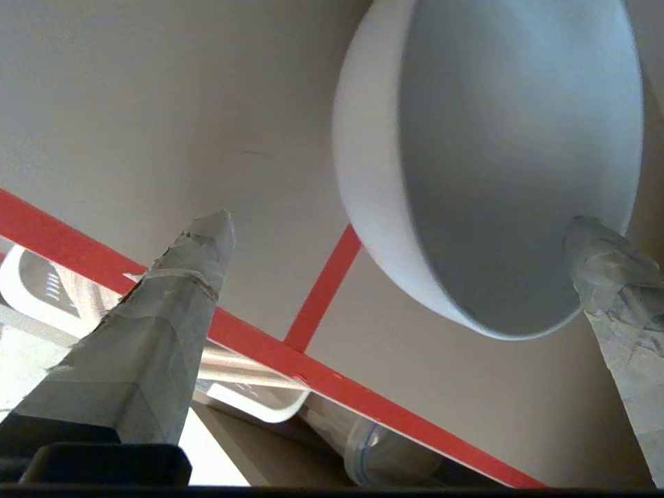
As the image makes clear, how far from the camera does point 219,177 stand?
13.1 centimetres

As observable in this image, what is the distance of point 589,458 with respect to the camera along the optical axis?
0.941ft

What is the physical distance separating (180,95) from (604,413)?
32.2 cm

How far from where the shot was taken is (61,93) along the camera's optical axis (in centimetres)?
10.8

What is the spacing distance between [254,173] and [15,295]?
0.24m

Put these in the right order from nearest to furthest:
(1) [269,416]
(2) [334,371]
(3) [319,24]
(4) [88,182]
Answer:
(4) [88,182]
(3) [319,24]
(2) [334,371]
(1) [269,416]

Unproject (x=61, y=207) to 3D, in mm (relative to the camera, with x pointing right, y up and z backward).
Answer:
(-66, 10, -112)

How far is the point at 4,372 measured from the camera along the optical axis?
0.53 m

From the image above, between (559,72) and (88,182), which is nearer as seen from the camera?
(88,182)

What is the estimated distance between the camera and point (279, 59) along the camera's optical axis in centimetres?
13.4

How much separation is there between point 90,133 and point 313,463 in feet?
1.61

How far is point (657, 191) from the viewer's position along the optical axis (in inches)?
11.70

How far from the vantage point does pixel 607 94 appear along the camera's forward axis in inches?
5.72

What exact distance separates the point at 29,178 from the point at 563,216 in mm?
158

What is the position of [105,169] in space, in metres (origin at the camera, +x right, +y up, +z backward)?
(-0.057, 0.020, -0.116)

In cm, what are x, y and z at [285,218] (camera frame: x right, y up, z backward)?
(-1.5, 1.0, -14.4)

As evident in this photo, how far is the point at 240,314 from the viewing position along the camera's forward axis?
5.60 inches

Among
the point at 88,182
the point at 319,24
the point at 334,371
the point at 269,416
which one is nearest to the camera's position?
the point at 88,182

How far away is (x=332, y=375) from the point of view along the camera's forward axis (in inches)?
6.48

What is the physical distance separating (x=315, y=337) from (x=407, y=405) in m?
0.06

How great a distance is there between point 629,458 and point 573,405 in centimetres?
11.8

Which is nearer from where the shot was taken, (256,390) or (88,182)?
(88,182)

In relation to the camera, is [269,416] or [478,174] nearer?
[478,174]
